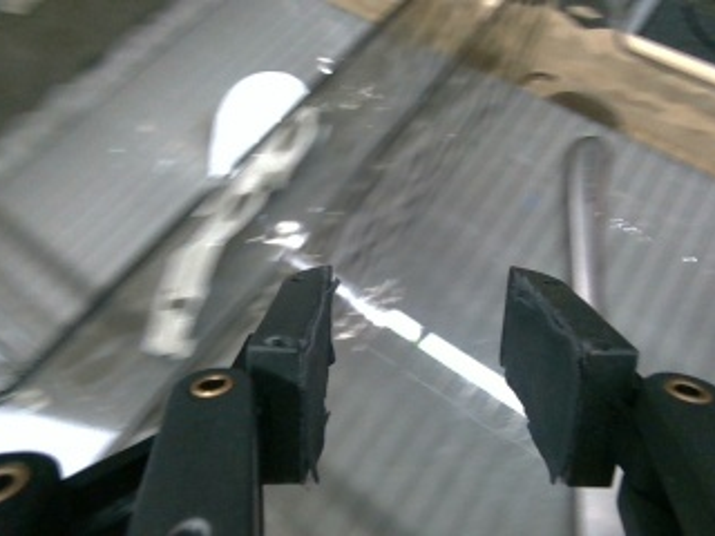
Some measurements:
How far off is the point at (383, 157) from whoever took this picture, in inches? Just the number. 9.2
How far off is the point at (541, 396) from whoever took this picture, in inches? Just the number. 3.2
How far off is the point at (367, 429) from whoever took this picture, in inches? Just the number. 7.2
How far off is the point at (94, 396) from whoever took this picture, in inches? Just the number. 7.7
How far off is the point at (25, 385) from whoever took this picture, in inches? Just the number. 7.9
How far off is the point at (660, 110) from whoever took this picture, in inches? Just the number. 9.0
